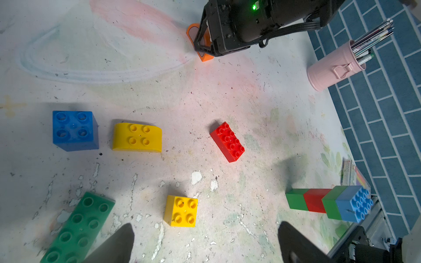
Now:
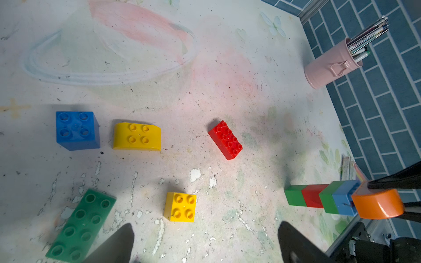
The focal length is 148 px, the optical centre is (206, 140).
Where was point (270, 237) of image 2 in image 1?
[271, 241]
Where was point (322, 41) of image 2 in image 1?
[325, 43]
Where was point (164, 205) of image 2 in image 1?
[164, 209]
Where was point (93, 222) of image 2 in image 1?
[90, 227]
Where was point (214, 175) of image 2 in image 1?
[215, 178]
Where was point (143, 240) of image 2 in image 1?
[142, 245]
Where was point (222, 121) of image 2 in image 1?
[224, 123]
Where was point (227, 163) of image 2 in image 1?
[229, 166]
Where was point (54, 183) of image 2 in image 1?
[50, 185]
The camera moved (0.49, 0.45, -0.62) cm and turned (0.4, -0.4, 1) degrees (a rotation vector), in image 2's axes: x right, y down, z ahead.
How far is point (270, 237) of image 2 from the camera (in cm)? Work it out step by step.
Same point in image 1: (271, 241)
Lens distortion: small, but non-square pixels can throw off triangulation
Estimated depth ~ 28.4 cm
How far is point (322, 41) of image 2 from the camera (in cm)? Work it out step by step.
Same point in image 1: (325, 43)
Lens distortion: small, but non-square pixels can throw off triangulation
Estimated depth ~ 62.4 cm
